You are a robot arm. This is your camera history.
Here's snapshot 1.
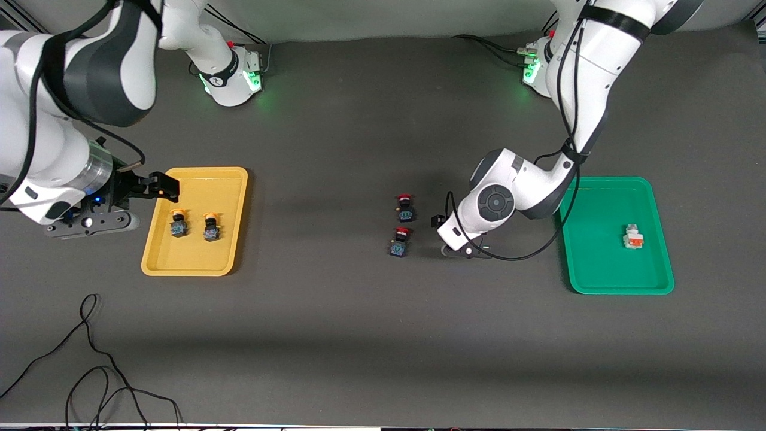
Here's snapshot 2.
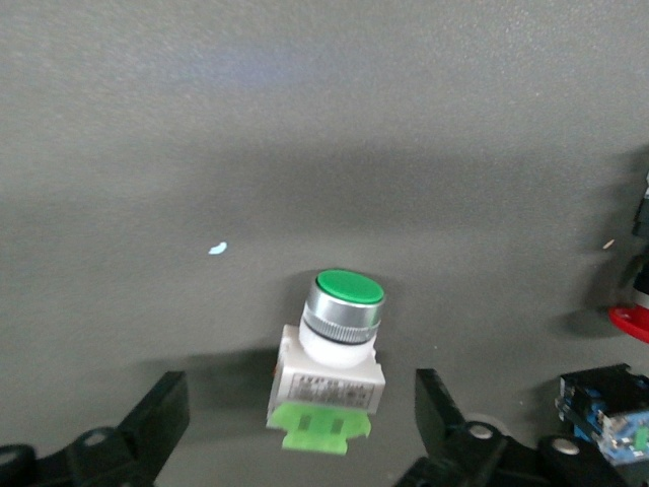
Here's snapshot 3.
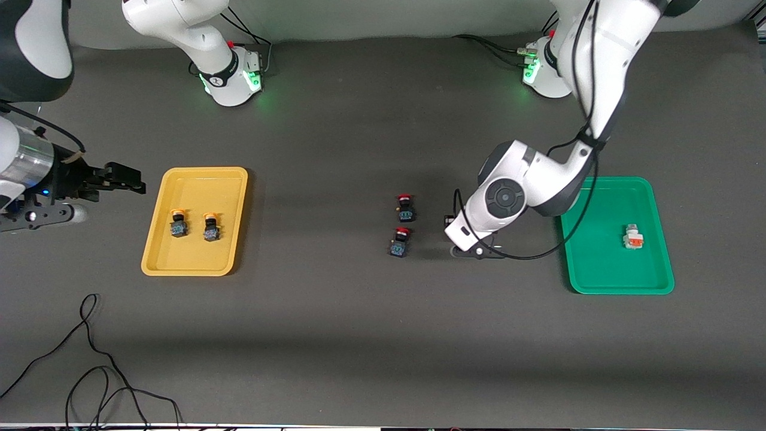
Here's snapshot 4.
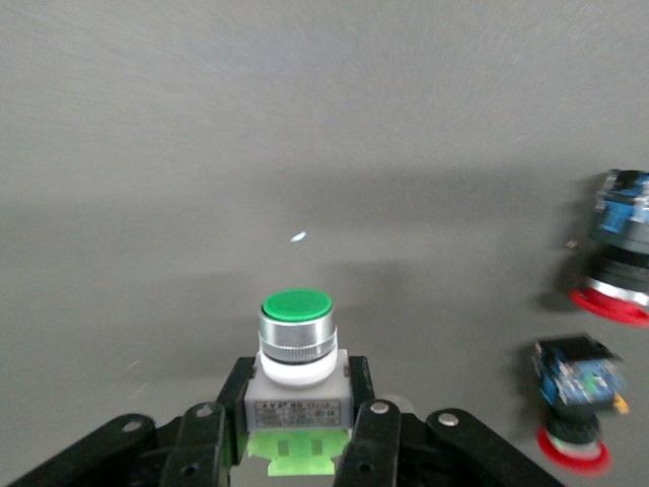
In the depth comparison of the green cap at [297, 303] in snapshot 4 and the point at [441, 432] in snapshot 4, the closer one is the point at [441, 432] in snapshot 4.
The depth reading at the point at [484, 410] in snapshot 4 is 10.1in.
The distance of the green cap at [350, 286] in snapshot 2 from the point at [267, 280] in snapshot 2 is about 1.3in.
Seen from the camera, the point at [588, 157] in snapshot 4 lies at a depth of 8.1in.
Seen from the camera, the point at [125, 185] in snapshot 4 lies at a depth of 8.0in.
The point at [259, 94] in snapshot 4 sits 7.5in from the camera.
